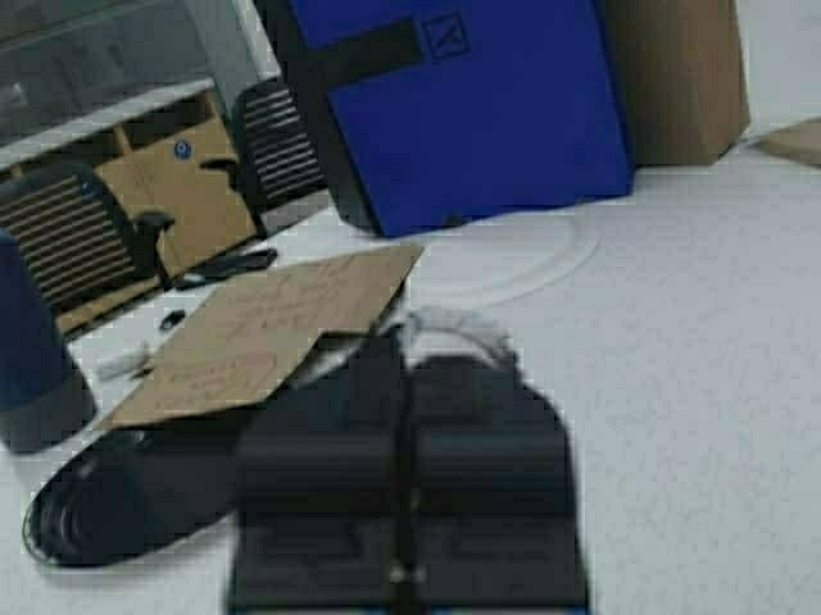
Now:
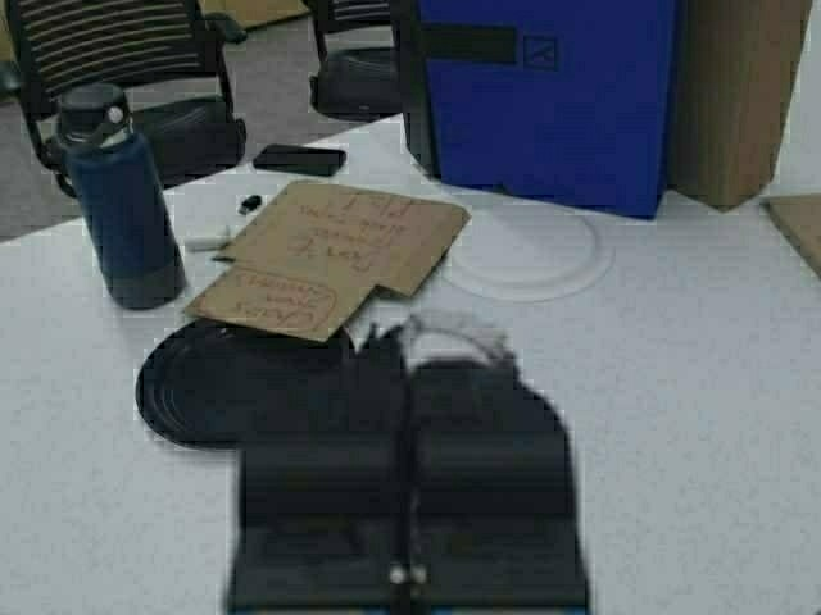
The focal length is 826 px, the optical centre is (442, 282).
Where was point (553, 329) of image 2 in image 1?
[550, 312]
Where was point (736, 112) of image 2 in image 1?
[680, 32]
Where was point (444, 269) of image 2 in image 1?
[403, 300]
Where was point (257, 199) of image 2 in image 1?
[180, 312]
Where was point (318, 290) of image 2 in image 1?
[254, 359]
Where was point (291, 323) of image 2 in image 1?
[223, 398]
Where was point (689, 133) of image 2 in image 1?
[639, 86]
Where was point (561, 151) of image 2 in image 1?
[503, 146]
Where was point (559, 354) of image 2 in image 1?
[566, 330]
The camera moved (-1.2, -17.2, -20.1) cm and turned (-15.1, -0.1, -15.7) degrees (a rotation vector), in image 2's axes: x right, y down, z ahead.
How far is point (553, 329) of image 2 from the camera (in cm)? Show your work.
Match in image 1: (550, 312)
Lens distortion: small
Without the rotation = (550, 312) rotated by (15.1, 0.1, 15.7) degrees = (572, 123)
Disparity in y = 123 - 329 = -206 px
Pixels from centre = 123 - 282 = -159 px
Depth = (focal length × move down - pixels from centre × move ahead) / disparity = (826 × (-17.2) - (-159) × (-20.1)) / (-206) = (-14207.2 - 3195.9) / (-206) = -17403.1 / (-206) = 84.5 cm
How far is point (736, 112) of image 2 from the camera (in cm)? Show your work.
Match in image 1: (680, 32)
Lens distortion: small
Without the rotation = (680, 32) rotated by (15.1, 0.1, 15.7) degrees = (806, -142)
Disparity in y = -142 - 112 = -254 px
Pixels from centre = -142 - 282 = -424 px
Depth = (focal length × move down - pixels from centre × move ahead) / disparity = (826 × (-17.2) - (-424) × (-20.1)) / (-254) = (-14207.2 - 8522.4) / (-254) = -22729.6 / (-254) = 89.5 cm
